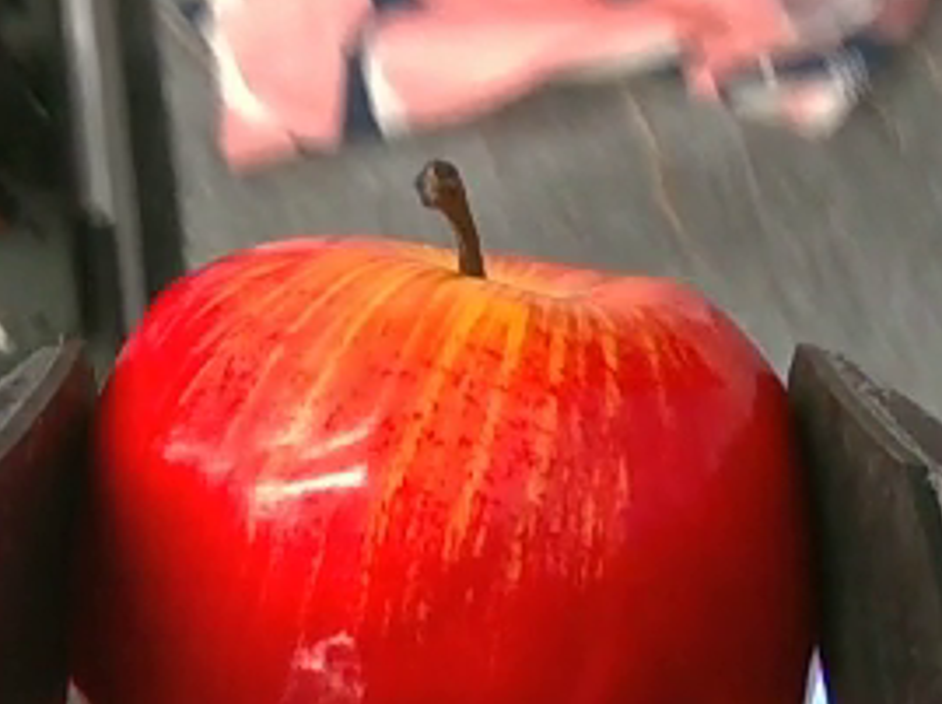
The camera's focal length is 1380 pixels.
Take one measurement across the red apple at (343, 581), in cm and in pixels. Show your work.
Real size ≈ 6.6 cm
Endpoints: (86, 548), (811, 643)
Size in the image = sqrt((811 - 86)^2 + (643 - 548)^2) = 731 px
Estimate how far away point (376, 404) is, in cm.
11.1
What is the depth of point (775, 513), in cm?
12.3
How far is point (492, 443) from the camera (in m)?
0.11
